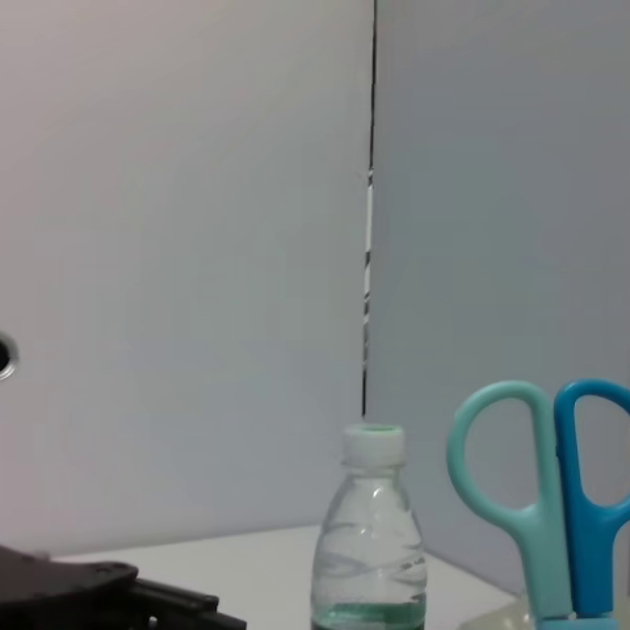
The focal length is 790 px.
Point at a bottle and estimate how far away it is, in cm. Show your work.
Location: (370, 553)
Endpoints: (322, 526), (418, 526)
Apparent span = 418 − 322 = 96 px
True span ≈ 4.9 cm
Depth = focal length × true span / apparent span = 790 × 4.9 / 96 = 40.3 cm
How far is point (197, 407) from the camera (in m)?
0.823
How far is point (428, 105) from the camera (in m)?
0.806
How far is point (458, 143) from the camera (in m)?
0.762
